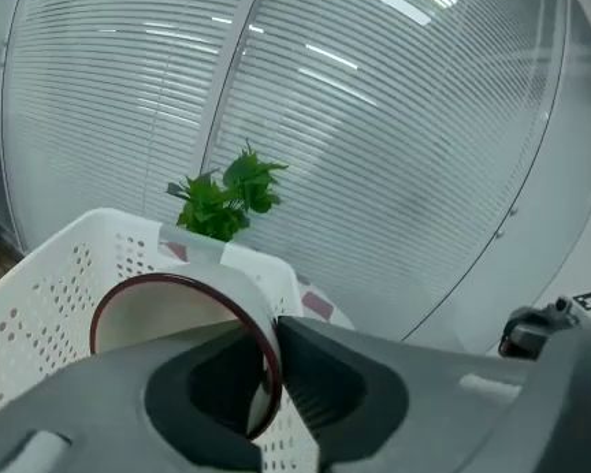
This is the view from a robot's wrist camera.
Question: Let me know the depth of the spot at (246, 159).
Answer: Somewhere near 0.414 m.

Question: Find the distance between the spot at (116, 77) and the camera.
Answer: 0.349 m, roughly.

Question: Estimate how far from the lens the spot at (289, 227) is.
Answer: About 0.630 m from the camera.

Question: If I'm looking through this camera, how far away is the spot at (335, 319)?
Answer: The depth is 0.517 m.

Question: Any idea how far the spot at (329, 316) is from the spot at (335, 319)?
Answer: Around 0.020 m, point to point.

